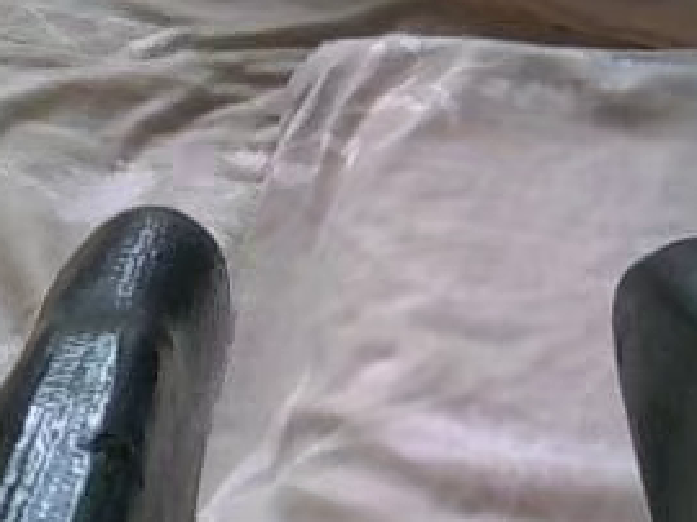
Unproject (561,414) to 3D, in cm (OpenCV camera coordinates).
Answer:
(7.7, 5.6, 37.8)

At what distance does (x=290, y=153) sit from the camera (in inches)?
22.44

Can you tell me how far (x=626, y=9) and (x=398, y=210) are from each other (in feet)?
1.161

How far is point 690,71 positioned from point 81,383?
52.0cm

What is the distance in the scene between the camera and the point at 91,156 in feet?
2.003

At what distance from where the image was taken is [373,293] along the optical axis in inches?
16.92

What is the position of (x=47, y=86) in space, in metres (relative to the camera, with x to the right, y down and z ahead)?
(-0.189, -0.109, 0.644)

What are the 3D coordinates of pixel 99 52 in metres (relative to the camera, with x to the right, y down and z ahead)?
(-0.164, -0.137, 0.675)

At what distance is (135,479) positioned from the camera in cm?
6.5

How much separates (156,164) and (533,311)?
0.929 ft

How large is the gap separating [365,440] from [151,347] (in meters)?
0.303

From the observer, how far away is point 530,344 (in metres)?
0.404

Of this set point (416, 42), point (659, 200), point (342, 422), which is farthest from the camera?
point (416, 42)

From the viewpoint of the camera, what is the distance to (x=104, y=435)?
0.214ft

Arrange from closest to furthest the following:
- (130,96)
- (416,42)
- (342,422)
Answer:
(342,422) → (416,42) → (130,96)

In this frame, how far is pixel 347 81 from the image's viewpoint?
1.832 ft

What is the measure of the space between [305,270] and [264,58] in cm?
26.0

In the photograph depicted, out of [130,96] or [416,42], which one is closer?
[416,42]

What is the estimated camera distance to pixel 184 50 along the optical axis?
0.686 metres

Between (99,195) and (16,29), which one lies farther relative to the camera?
(16,29)

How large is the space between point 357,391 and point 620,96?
0.761 ft

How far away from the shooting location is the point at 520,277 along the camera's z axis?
0.433 m
